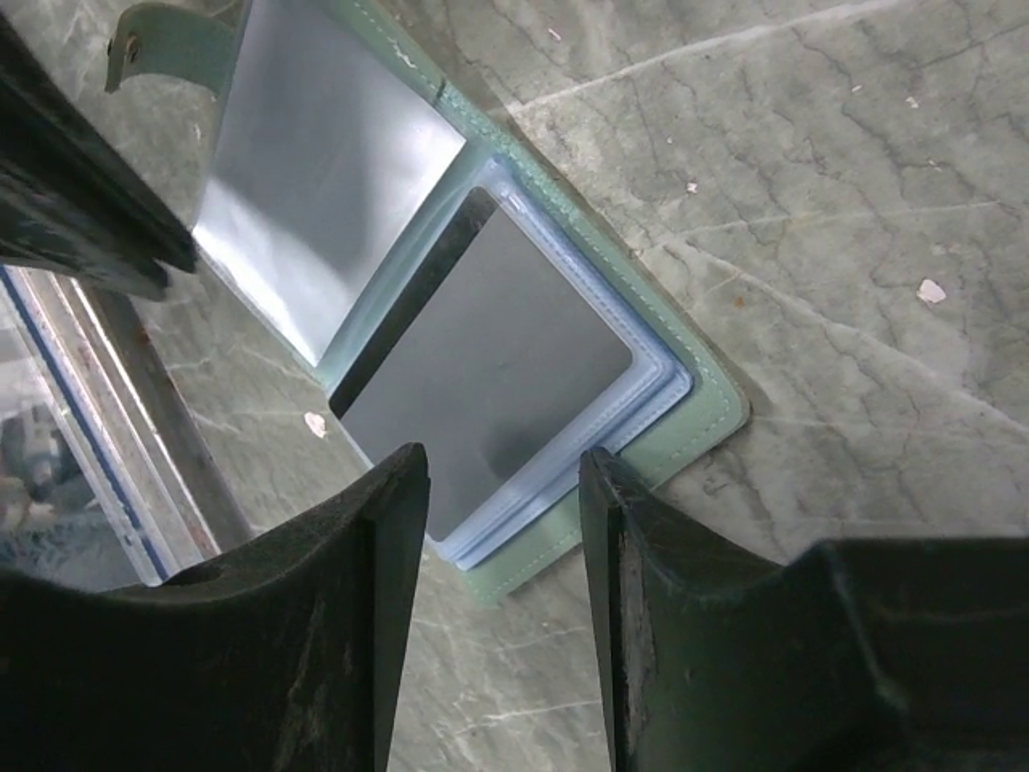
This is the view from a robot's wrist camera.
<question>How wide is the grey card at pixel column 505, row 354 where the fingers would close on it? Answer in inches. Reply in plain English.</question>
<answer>A gripper closing on the grey card at pixel column 505, row 354 needs an opening of about 1.8 inches.</answer>
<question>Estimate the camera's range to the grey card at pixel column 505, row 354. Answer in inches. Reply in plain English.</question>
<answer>Along the camera's viewing axis, the grey card at pixel column 505, row 354 is 6.0 inches out.</answer>
